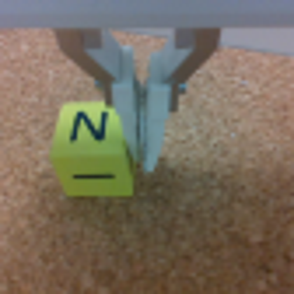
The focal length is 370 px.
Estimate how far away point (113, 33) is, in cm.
28.0
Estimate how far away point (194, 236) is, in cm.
17.1
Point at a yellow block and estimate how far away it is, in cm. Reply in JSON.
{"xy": [89, 155], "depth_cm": 15.5}
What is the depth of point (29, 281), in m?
0.16
